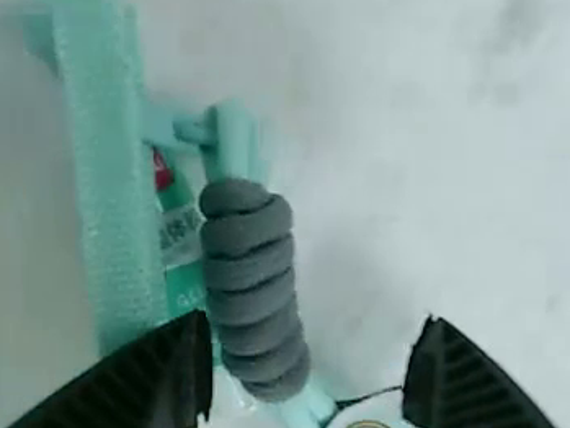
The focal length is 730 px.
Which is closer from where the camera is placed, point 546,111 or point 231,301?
point 231,301

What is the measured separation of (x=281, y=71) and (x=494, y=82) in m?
0.049

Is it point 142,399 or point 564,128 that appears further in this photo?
point 564,128

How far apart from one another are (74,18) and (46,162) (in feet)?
0.142

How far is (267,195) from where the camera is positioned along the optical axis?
127 mm

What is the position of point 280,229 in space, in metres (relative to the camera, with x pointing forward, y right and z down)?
(0.127, -0.001, 0.003)

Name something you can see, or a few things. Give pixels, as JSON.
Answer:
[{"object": "teal zipper band", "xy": [102, 149]}]

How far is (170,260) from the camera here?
0.143m

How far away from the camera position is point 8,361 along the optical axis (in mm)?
158

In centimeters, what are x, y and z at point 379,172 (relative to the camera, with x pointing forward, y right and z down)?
(16.7, 2.1, -0.9)

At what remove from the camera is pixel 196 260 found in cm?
14.5

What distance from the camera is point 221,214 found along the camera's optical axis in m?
0.127

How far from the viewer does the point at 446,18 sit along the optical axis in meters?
0.164

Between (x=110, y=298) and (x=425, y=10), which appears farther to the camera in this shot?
(x=425, y=10)

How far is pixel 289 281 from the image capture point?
0.132 m

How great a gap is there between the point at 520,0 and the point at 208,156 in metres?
0.079

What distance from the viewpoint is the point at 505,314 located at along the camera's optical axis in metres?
0.179

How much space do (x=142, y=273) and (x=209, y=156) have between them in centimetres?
2.8
